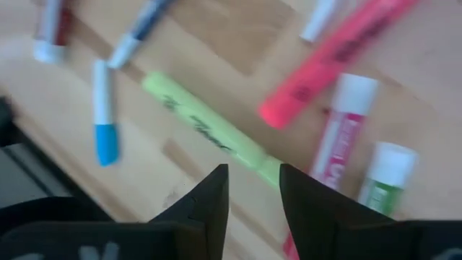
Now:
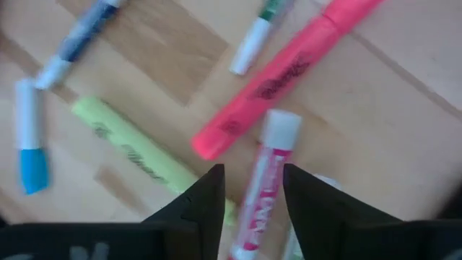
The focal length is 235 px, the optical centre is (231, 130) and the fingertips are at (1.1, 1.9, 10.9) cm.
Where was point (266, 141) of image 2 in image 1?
[337, 106]
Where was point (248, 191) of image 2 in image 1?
[317, 158]
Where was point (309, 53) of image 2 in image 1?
[390, 9]
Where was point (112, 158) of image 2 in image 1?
[178, 130]
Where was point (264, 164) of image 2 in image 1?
[336, 130]
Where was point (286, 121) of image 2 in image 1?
[361, 85]
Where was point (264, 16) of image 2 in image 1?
out of view
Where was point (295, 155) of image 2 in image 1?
[368, 121]
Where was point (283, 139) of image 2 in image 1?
[358, 103]
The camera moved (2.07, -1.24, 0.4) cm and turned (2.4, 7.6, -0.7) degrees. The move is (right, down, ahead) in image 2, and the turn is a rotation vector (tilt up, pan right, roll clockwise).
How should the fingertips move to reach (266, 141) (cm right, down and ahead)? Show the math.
In image 1: (337, 106)
Lens distortion: small
Corrected for the turn = (337, 106) rotated by (-2.4, -7.6, 0.7) degrees = (301, 118)
Parallax in x = 301 - 266 = 35 px
Pixels from centre = 301 - 231 = 70 px
Depth = (focal length * move right - pixels from centre * move ahead) / parallax = (235 * 2.07 - 70 * 0.4) / 35 = (486.45 - 28) / 35 = 458.45 / 35 = 13.1 cm
Right of the camera = (x - centre x) * depth / focal length = (266 - 231) * 13.1 / 235 = 2.0 cm
Down from the camera = (y - centre y) * depth / focal length = (141 - 130) * 13.1 / 235 = 0.6 cm
Offset = (right, down, depth) - fingertips = (2.0, 0.6, 13.1) - (1.1, 1.9, 10.9) = (0.9, -1.3, 2.2) cm
Between the fingers? no
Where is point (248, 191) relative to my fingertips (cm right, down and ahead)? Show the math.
In image 1: (317, 158)
Lens distortion: small
Corrected for the turn = (317, 158) rotated by (-2.4, -7.6, 0.7) degrees = (283, 168)
Parallax in x = 283 - 248 = 35 px
Pixels from centre = 283 - 231 = 52 px
Depth = (focal length * move right - pixels from centre * move ahead) / parallax = (235 * 2.07 - 52 * 0.4) / 35 = (486.45 - 20.8) / 35 = 465.65 / 35 = 13.3 cm
Right of the camera = (x - centre x) * depth / focal length = (248 - 231) * 13.3 / 235 = 1.0 cm
Down from the camera = (y - centre y) * depth / focal length = (191 - 130) * 13.3 / 235 = 3.5 cm
Offset = (right, down, depth) - fingertips = (1.0, 3.5, 13.3) - (1.1, 1.9, 10.9) = (-0.1, 1.6, 2.4) cm
Between the fingers? no
